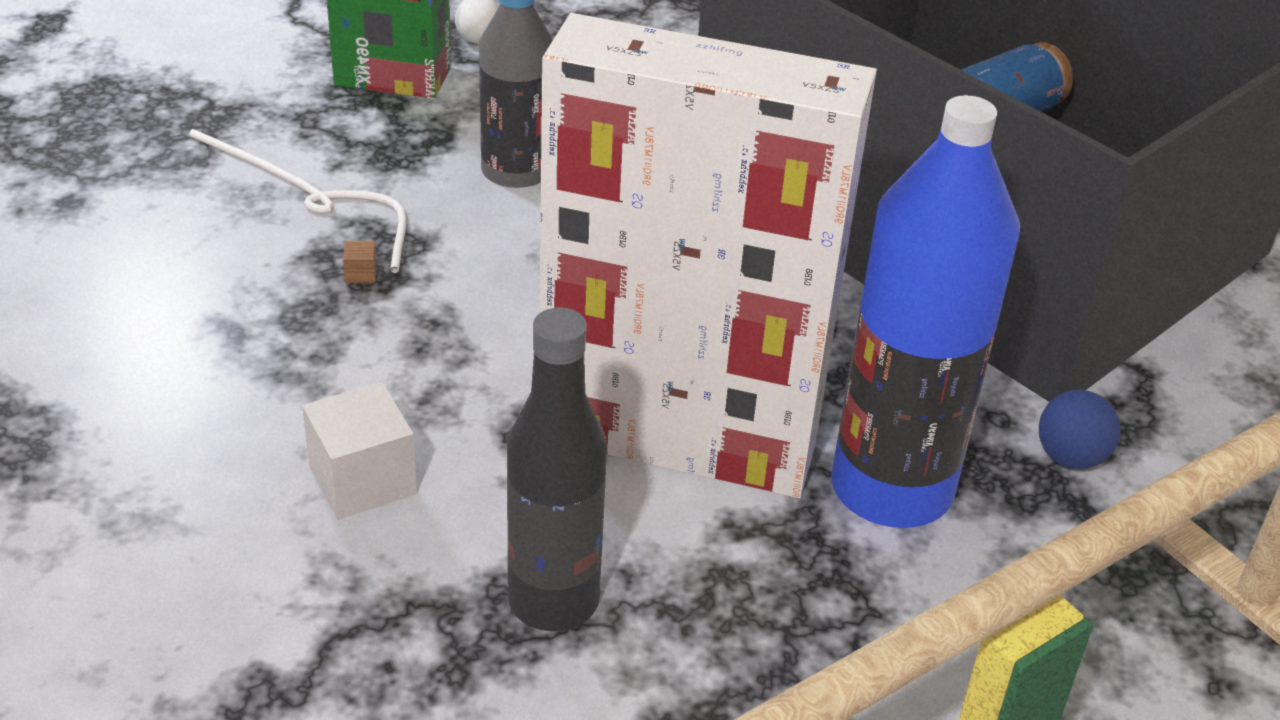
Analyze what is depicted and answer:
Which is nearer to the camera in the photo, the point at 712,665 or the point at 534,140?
the point at 712,665

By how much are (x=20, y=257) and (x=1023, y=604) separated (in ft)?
2.823

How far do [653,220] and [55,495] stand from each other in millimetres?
453

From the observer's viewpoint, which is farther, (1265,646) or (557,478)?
(1265,646)

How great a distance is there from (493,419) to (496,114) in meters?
0.303

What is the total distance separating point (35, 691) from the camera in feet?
3.327

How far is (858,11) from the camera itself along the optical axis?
151.0 cm

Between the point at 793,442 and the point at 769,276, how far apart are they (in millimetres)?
139

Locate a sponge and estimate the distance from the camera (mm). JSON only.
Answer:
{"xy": [1028, 666], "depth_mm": 867}

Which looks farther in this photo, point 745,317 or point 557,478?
point 745,317

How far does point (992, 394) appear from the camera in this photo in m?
1.262

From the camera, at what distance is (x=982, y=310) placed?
1033 mm

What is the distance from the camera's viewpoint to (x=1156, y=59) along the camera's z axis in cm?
140.7

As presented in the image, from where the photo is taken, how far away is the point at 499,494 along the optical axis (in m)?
1.158

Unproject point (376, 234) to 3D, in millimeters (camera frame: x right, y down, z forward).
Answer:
(-217, -103, 1374)

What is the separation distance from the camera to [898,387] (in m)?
1.073

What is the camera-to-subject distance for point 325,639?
41.53 inches

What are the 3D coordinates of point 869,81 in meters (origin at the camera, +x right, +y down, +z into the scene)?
(0.136, -0.165, 0.990)
